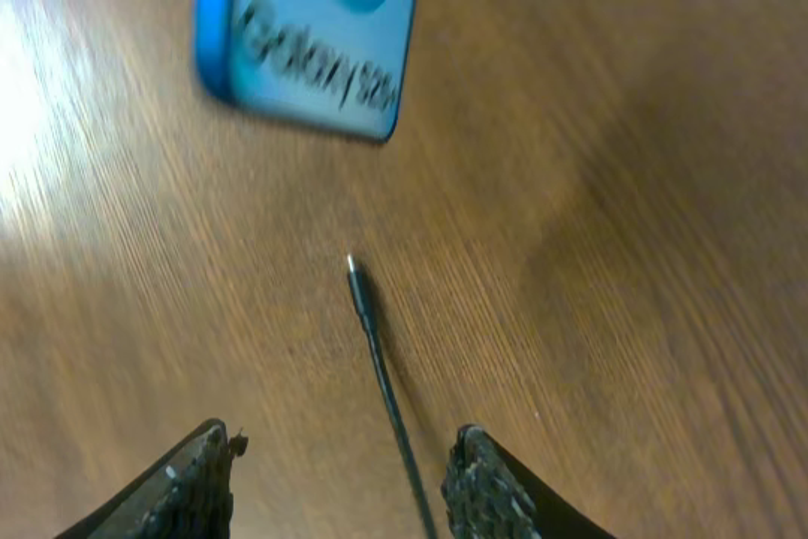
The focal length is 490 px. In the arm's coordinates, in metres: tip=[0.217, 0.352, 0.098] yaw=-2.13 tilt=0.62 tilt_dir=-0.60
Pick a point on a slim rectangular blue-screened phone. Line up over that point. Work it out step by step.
Slim rectangular blue-screened phone: at (301, 59)
Where the gripper would land: (340, 402)
Gap right in the picture ≈ -0.009 m
Gap up in the picture ≈ 0.075 m
Picture right, in the arm's axes = (cos(yaw), sin(yaw)) = (cos(-2.13), sin(-2.13)) = (-0.531, -0.848)
Picture up, in the arm's axes = (-sin(yaw), cos(yaw)) = (0.848, -0.531)
Move = gap right · picture right + gap up · picture up = -0.009 · (-0.531, -0.848) + 0.075 · (0.848, -0.531) = (0.068, -0.032) m
New position = tip + move = (0.217, 0.352) + (0.068, -0.032) = (0.285, 0.320) m
Length of the move = √(0.068² + (-0.032)²) = 0.075 m
Lined up before moving (within 0.02 m)? 0.075 ≥ 0.02, so no
